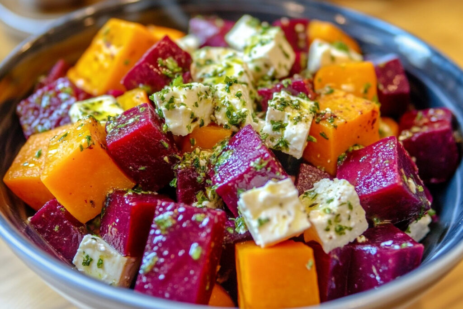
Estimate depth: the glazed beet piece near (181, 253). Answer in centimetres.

roughly 18.1 centimetres

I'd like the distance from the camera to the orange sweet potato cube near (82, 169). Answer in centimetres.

roughly 20.3 centimetres

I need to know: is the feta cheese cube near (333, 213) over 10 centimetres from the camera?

yes

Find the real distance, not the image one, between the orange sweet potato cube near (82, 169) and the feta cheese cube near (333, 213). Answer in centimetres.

roughly 8.3 centimetres

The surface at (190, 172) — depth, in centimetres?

roughly 20.8 centimetres

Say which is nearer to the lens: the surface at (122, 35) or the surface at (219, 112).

the surface at (219, 112)

